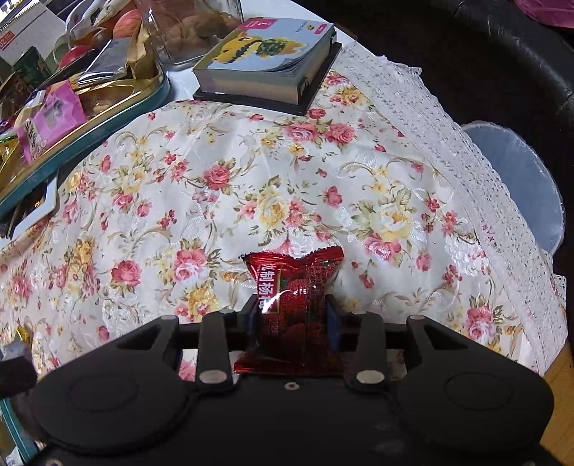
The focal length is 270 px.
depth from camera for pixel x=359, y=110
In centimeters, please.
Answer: approximately 22.7 cm
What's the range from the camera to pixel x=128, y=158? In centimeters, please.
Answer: approximately 21.6 cm
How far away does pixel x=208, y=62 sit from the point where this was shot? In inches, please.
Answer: approximately 8.7 in
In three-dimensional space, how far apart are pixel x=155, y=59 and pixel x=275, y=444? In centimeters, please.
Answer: approximately 34.9 cm
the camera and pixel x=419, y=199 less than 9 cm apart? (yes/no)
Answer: no
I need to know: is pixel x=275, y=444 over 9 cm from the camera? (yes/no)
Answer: no
